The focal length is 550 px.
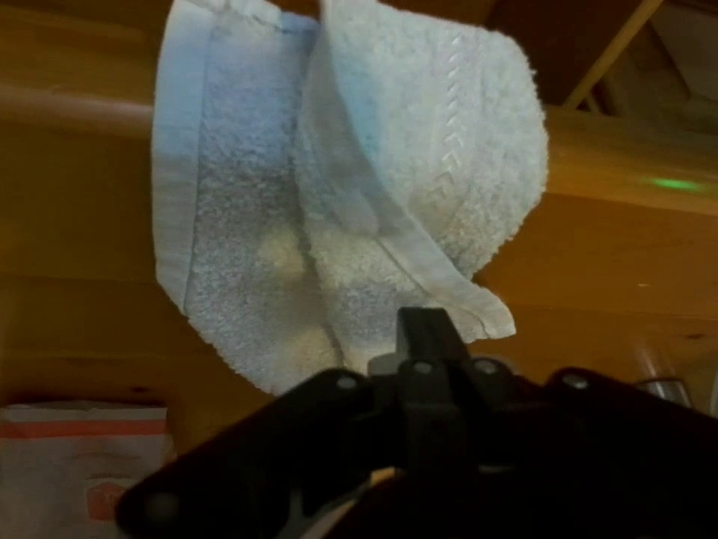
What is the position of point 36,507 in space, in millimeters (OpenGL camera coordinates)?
(-176, -130, -289)

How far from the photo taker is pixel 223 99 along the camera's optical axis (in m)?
0.16

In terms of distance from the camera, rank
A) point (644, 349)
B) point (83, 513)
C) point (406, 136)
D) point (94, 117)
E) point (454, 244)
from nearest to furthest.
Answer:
1. point (94, 117)
2. point (406, 136)
3. point (454, 244)
4. point (83, 513)
5. point (644, 349)

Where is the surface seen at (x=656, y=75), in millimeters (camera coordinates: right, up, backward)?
(193, 127, -372)

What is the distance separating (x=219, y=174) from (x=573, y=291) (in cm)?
18.1

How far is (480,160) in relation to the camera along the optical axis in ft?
0.60

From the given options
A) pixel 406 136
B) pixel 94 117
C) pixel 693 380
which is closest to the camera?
pixel 94 117

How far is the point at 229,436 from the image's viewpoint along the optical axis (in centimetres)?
10.1

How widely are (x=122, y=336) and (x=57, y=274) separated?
0.187 ft

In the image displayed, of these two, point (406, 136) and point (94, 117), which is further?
point (406, 136)

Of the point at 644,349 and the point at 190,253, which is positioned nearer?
the point at 190,253

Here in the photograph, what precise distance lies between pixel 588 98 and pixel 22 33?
12.17 inches

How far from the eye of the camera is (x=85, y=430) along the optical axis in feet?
0.99

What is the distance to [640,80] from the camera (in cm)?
36.3

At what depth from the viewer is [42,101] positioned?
141 millimetres

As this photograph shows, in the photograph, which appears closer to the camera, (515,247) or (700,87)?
(515,247)

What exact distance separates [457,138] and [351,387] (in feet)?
0.32

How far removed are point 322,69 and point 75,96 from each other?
0.224ft

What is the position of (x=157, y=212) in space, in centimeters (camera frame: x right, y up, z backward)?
(-6.2, 1.8, -16.5)

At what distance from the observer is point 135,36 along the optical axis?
0.518 ft

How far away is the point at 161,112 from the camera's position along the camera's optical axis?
0.15 meters

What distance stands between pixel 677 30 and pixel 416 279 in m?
0.35

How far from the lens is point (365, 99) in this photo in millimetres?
162
